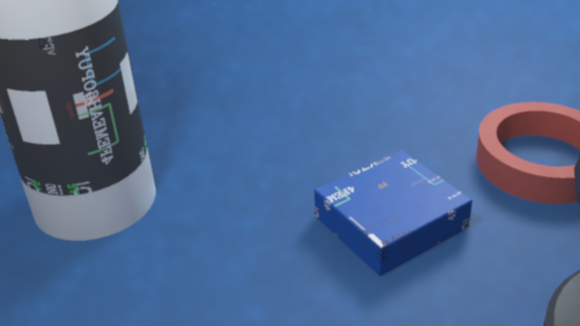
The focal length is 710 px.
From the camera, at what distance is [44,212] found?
0.496 metres

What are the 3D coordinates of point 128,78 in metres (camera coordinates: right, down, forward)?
(-0.106, -0.055, 0.470)

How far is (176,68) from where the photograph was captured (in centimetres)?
69.9

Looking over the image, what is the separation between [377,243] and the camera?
448 millimetres

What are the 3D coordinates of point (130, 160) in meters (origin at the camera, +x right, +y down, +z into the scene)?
(-0.109, -0.002, 0.490)

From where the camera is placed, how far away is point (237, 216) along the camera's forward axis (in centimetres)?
51.6

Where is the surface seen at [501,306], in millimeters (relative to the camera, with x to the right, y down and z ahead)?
(130, 88, 435)

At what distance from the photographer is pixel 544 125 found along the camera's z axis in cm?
57.1

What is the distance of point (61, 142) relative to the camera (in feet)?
1.491

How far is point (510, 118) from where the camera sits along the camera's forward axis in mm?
564

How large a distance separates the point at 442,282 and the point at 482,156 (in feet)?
0.415

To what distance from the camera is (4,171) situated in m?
0.573

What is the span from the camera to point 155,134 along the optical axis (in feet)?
1.987

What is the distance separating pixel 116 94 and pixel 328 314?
193 mm
